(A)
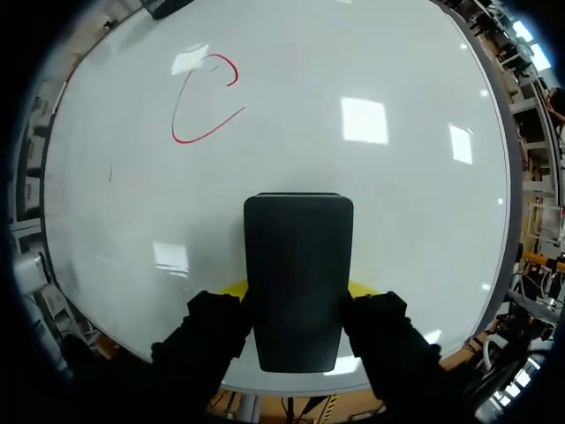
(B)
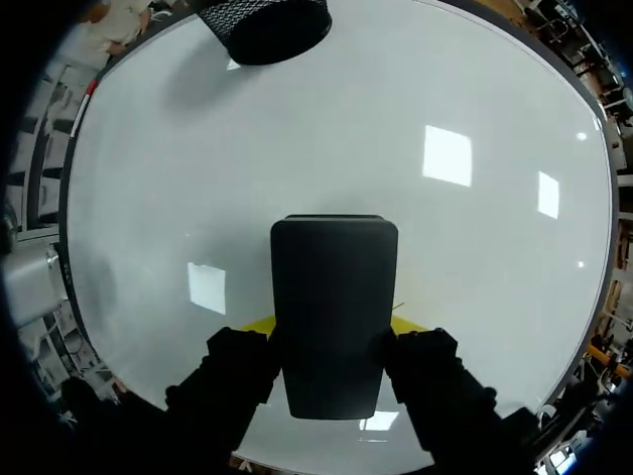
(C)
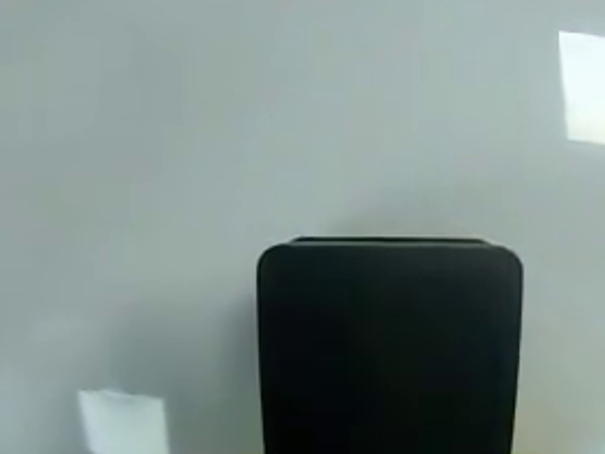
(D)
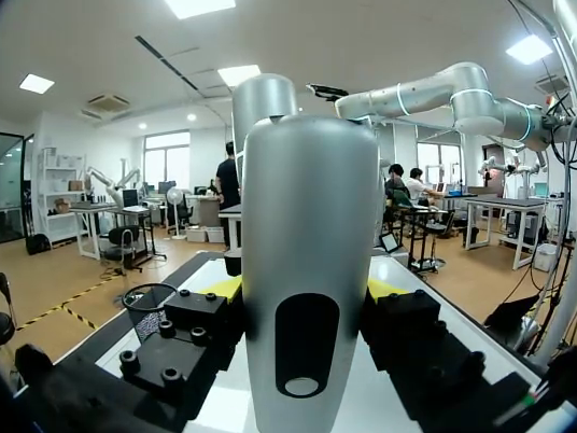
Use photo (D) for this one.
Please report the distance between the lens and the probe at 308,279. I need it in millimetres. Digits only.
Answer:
76
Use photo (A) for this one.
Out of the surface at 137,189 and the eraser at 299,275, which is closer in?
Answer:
eraser at 299,275
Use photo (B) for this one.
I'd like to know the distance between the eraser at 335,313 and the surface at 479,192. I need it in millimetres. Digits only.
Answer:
108
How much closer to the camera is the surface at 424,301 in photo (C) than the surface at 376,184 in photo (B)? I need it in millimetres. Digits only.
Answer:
26
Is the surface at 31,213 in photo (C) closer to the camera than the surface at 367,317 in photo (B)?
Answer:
no
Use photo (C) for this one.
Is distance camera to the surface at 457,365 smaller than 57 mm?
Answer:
no
